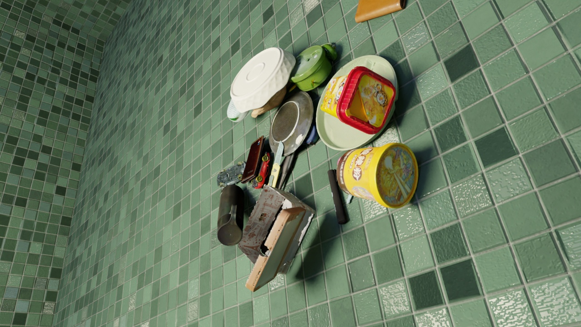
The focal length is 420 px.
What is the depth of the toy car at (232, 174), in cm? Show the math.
Edges: (216, 181), (244, 167)
Actual size across the line of sight ≈ 9.3 cm
Size in pixels = √((244 - 216)² + (181 - 167)²) = 31 px
Depth = focal length · actual size / size in pixels = 420 · 9.3 / 31 = 126.0 cm
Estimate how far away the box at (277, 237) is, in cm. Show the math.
Edges: (291, 193), (248, 289)
Actual size across the line of sight ≈ 23.6 cm
Size in pixels = √((291 - 248)² + (289 - 193)²) = 105 px
Depth = focal length · actual size / size in pixels = 420 · 23.6 / 105 = 94.4 cm
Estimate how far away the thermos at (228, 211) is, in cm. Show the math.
Edges: (232, 183), (230, 246)
Actual size across the line of sight ≈ 16.0 cm
Size in pixels = √((232 - 230)² + (246 - 183)²) = 63 px
Depth = focal length · actual size / size in pixels = 420 · 16.0 / 63 = 106.7 cm
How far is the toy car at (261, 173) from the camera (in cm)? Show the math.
Edges: (269, 153), (253, 188)
Actual size across the line of sight ≈ 10.5 cm
Size in pixels = √((269 - 253)² + (188 - 153)²) = 38 px
Depth = focal length · actual size / size in pixels = 420 · 10.5 / 38 = 116.1 cm
